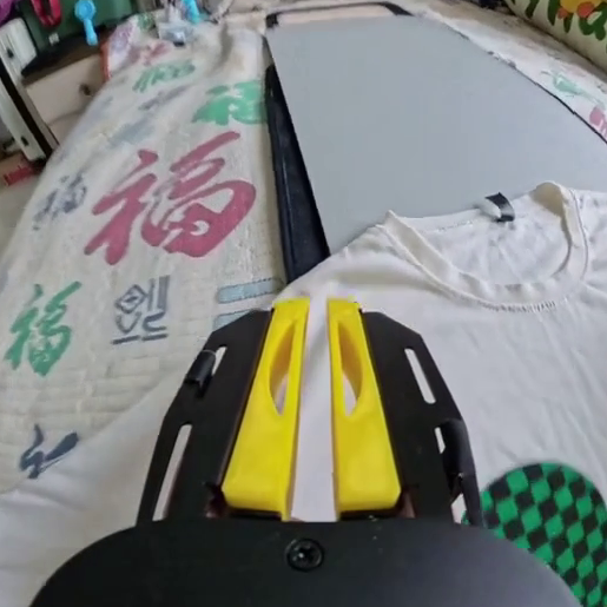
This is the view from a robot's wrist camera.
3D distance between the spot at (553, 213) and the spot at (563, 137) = 0.238 m
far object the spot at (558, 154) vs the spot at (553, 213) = the spot at (558, 154)
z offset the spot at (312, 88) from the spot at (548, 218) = 0.211 m
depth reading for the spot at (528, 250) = 0.299 m
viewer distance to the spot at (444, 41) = 0.658 m
